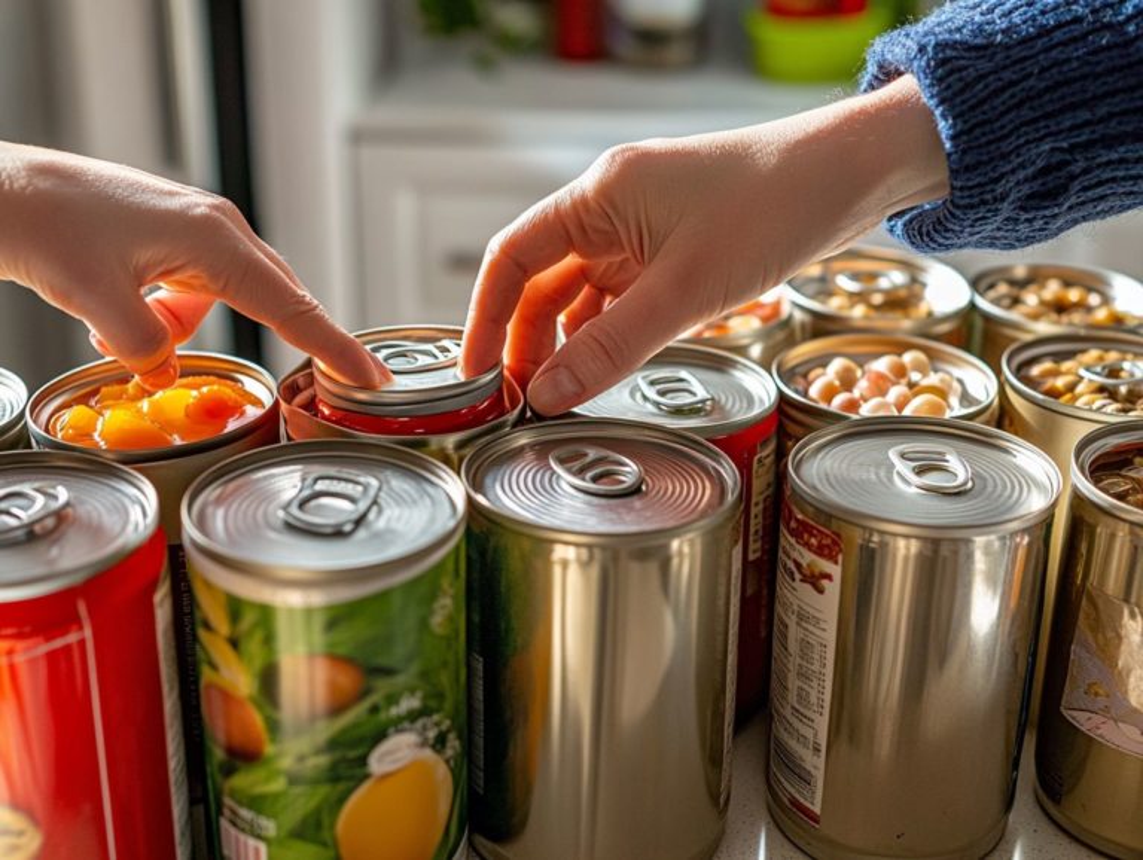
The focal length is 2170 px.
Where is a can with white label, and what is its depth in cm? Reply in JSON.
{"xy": [905, 636], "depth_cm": 58.7}
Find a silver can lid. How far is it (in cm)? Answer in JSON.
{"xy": [323, 509], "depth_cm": 55.7}
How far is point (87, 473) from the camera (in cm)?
56.8
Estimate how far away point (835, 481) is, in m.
0.602
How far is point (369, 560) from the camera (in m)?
0.527
